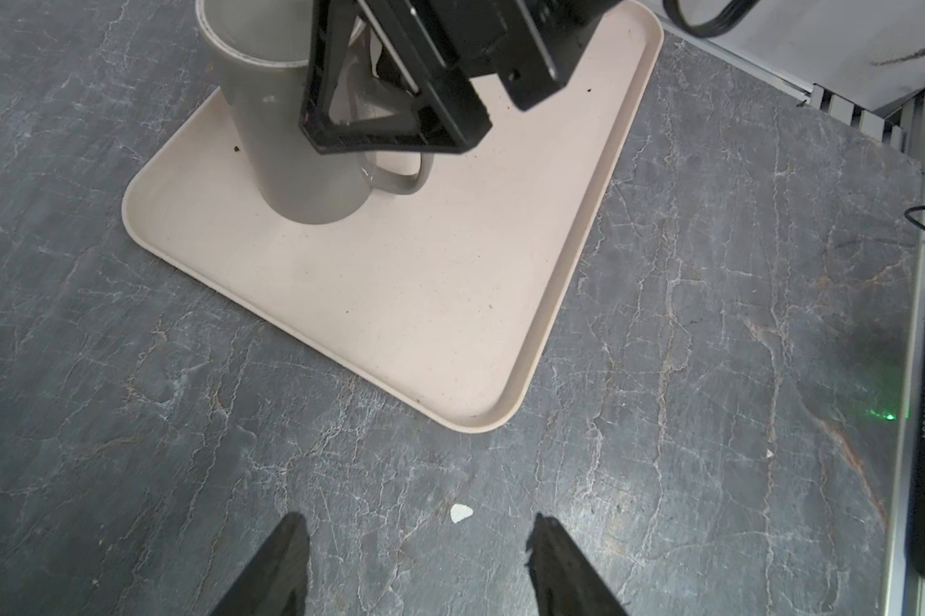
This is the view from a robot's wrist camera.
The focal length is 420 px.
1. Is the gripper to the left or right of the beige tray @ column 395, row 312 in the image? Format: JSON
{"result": "right"}
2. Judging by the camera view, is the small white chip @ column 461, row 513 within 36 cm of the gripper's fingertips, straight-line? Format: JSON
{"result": true}
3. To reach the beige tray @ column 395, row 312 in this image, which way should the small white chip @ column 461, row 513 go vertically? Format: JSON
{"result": "up"}
